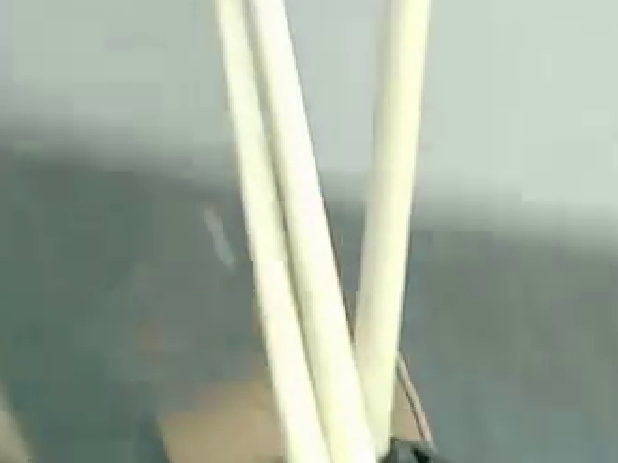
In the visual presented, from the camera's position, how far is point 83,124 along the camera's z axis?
1.565 feet

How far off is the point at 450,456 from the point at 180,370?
0.414 feet

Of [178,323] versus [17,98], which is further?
[17,98]

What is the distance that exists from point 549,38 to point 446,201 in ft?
0.363

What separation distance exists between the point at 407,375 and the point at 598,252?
13.3 centimetres

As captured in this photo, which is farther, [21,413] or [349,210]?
[349,210]

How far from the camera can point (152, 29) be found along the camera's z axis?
1.381 feet

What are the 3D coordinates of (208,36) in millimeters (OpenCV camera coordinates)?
(-46, -91, 416)

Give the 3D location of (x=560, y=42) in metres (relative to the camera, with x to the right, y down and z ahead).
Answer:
(0.112, -0.085, 0.373)

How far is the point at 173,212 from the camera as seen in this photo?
17.78 inches

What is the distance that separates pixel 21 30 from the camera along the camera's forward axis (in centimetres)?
44.0

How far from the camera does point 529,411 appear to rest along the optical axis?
364 mm

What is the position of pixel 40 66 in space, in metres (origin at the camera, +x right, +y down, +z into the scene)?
(-0.133, -0.082, 0.455)

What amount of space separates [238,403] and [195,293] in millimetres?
118

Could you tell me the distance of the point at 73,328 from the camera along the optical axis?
0.403 meters

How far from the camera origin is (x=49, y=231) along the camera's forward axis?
0.444 metres

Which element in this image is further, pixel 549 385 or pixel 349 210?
pixel 349 210

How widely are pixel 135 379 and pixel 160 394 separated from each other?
14 millimetres

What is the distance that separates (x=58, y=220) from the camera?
17.68 inches

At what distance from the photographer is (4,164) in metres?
0.477

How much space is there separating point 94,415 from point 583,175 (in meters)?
0.260
